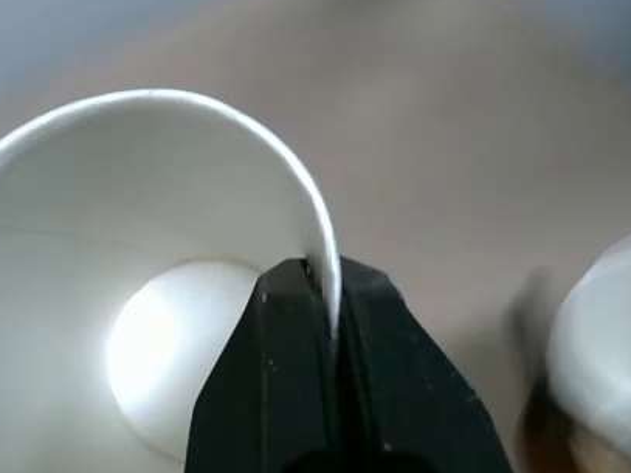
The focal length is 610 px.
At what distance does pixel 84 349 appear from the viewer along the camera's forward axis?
0.443ft

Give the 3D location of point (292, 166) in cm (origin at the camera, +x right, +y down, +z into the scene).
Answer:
(-0.3, -0.9, 8.3)

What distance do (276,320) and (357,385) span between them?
0.012 m

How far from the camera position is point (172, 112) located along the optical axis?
0.280 feet

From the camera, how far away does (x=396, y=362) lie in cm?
6.8

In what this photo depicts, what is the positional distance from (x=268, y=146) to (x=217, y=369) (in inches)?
1.19

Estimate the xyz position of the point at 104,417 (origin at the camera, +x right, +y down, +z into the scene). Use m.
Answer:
(-0.048, 0.041, 0.135)

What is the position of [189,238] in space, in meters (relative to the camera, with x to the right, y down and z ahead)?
(-0.029, 0.000, 0.138)

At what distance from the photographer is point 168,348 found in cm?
14.2

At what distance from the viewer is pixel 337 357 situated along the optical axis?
2.88 inches

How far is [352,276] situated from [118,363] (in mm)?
84

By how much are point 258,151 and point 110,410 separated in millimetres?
84

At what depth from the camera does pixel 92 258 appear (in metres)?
0.128

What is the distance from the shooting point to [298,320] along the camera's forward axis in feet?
0.238

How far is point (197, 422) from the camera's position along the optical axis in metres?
0.064

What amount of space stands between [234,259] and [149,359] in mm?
31

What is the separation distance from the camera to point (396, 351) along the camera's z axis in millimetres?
69
